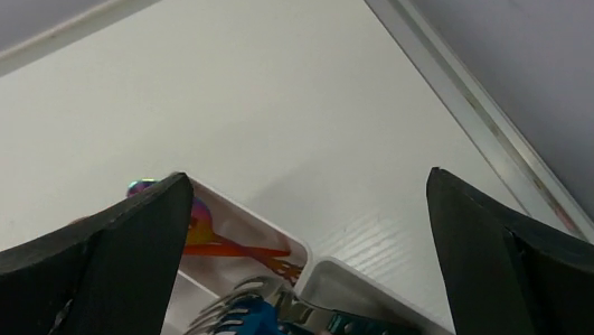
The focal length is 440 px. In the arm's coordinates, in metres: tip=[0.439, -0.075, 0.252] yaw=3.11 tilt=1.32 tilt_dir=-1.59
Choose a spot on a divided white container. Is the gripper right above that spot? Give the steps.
Divided white container: pixel (330, 284)
Going straight down, the gripper lands at: (331, 269)
Gap right in the picture ≈ 0.004 m
Gap up in the picture ≈ -0.023 m
Picture right, in the arm's axes = (cos(yaw), sin(yaw)) = (cos(3.11), sin(3.11)) = (-1.000, 0.032)
Picture up, in the arm's axes = (-sin(yaw), cos(yaw)) = (-0.032, -1.000)
Move = gap right × picture right + gap up × picture up = 0.004 × (-1.000, 0.032) + (-0.023) × (-0.032, -1.000) = (-0.003, 0.023) m
New position = tip + move = (0.439, -0.075) + (-0.003, 0.023) = (0.436, -0.052) m
Length of the move = √((-0.003)² + 0.023²) = 0.023 m
Lined up (within 0.02 m)? 0.023 ≥ 0.02, so no
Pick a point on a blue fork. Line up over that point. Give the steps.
Blue fork: pixel (251, 325)
Going straight down, the gripper lands at: (331, 269)
Gap right in the picture ≈ -0.032 m
Gap up in the picture ≈ -0.043 m
Picture right, in the arm's axes = (cos(yaw), sin(yaw)) = (cos(3.11), sin(3.11)) = (-1.000, 0.032)
Picture up, in the arm's axes = (-sin(yaw), cos(yaw)) = (-0.032, -1.000)
Move = gap right × picture right + gap up × picture up = -0.032 × (-1.000, 0.032) + (-0.043) × (-0.032, -1.000) = (0.033, 0.042) m
New position = tip + move = (0.439, -0.075) + (0.033, 0.042) = (0.472, -0.033) m
Length of the move = √(0.033² + 0.042²) = 0.053 m
Lined up to begin with (within 0.02 m)? 0.053 ≥ 0.02, so no
